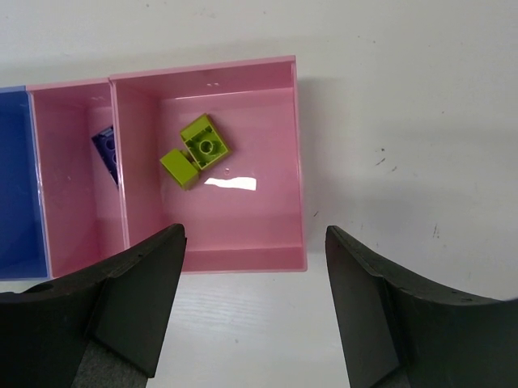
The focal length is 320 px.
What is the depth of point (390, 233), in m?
0.31
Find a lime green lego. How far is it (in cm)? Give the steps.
Position in the image: (207, 149)
Opposite edges: (188, 152), (217, 133)
Span in the image = √((217 − 188)² + (152 − 133)²) = 35 px
Actual span ≈ 3.3 cm
Depth = focal length × actual span / span in the image = 320 × 3.3 / 35 = 30.2 cm
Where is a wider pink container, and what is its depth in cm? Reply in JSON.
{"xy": [239, 214], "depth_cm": 32.3}
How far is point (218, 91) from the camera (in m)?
0.31
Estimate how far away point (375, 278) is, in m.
0.08
